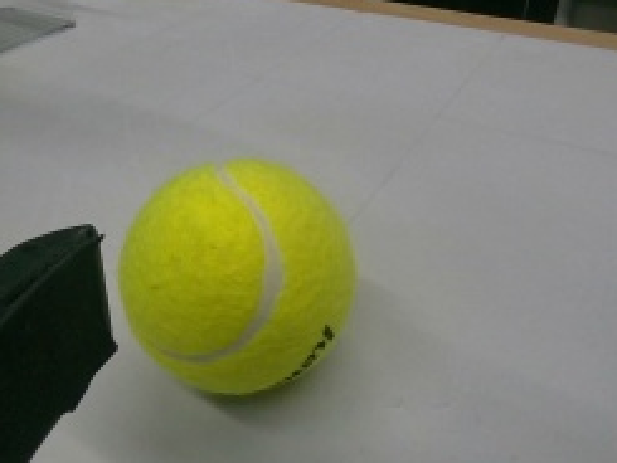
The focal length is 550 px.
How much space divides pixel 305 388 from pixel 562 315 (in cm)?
9.3

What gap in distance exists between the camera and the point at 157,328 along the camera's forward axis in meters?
0.135

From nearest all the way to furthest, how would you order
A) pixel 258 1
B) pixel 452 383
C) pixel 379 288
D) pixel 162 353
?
1. pixel 162 353
2. pixel 452 383
3. pixel 379 288
4. pixel 258 1

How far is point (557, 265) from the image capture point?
206 mm

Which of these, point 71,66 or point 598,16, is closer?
point 71,66

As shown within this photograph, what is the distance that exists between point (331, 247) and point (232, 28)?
0.331 metres

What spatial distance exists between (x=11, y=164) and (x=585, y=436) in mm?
273

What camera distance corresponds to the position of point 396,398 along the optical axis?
0.535ft

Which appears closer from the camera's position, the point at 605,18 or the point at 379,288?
the point at 379,288

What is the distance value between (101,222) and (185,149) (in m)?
0.065

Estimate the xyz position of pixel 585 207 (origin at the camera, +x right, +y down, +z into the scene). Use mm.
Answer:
(120, -10, 233)

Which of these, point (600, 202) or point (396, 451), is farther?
point (600, 202)

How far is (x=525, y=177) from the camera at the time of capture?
252 mm

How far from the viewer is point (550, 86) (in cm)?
32.7

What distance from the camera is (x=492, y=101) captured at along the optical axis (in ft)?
1.028

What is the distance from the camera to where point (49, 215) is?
243mm

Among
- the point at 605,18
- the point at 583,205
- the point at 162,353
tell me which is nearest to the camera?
the point at 162,353

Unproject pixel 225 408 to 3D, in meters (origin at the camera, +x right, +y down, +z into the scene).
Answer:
(-0.024, 0.053, 0.163)

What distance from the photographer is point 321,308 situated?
13.9cm

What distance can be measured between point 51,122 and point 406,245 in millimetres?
215

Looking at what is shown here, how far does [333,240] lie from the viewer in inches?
5.69

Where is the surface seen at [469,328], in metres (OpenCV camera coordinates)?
(0.055, 0.033, 0.183)

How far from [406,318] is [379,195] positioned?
73mm
